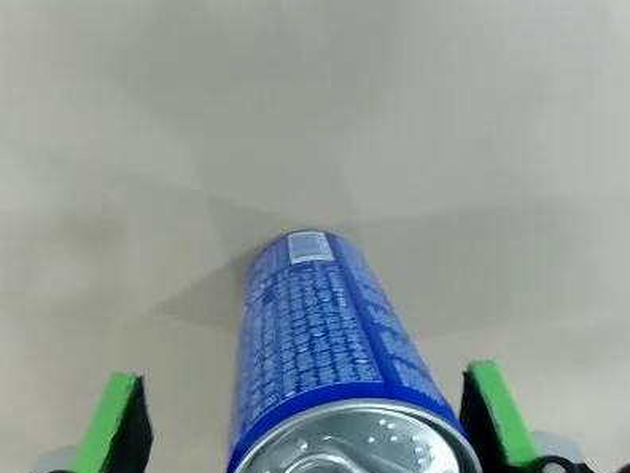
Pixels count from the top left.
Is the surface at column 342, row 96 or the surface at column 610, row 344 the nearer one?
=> surface at column 342, row 96
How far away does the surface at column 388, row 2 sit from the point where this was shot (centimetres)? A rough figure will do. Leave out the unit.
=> 20
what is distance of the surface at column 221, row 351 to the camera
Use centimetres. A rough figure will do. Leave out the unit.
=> 23
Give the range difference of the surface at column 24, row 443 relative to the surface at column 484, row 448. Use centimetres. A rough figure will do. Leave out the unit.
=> 12
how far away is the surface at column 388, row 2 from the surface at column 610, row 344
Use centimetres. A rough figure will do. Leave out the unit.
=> 19
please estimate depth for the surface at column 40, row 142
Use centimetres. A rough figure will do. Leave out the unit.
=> 21
